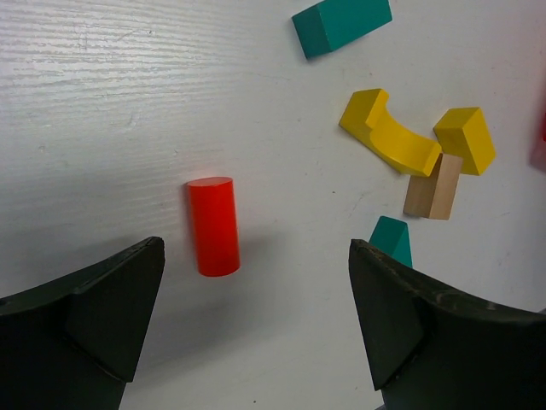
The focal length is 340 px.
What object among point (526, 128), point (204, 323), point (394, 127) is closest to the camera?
point (204, 323)

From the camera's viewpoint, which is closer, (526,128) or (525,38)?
(525,38)

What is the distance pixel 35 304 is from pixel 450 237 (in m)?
0.323

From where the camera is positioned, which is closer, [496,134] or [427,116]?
[427,116]

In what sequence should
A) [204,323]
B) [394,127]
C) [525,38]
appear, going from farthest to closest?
[525,38] → [394,127] → [204,323]

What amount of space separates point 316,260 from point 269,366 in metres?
0.083

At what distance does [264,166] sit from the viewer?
0.669ft

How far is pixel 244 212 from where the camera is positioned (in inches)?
8.02

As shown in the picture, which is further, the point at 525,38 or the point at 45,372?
the point at 525,38

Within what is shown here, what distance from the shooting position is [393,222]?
248 mm

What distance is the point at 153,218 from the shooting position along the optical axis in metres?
0.179

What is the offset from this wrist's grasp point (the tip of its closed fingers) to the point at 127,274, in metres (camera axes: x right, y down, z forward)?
(-0.042, 0.006, -0.035)

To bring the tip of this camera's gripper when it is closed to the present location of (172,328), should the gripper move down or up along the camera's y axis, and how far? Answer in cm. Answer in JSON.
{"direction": "down", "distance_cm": 5.4}

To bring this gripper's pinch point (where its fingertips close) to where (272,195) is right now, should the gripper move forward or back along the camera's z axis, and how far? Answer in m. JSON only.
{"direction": "forward", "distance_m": 0.061}

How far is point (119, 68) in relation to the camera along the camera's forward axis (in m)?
0.157

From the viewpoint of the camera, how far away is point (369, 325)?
118mm

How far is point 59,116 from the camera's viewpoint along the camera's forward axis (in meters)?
0.149

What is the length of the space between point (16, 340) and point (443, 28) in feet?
1.008

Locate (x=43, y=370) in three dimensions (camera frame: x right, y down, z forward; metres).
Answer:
(-0.049, 0.035, 0.072)

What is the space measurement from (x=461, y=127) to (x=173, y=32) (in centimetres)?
21.1

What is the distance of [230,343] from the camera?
0.218m

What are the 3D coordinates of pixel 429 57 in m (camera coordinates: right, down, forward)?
(0.123, -0.114, 0.250)

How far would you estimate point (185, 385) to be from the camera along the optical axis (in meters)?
0.209

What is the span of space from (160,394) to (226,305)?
66 millimetres

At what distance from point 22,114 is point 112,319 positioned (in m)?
0.103

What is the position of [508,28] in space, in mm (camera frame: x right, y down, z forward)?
(210, -156, 288)

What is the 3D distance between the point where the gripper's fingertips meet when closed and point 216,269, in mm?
44
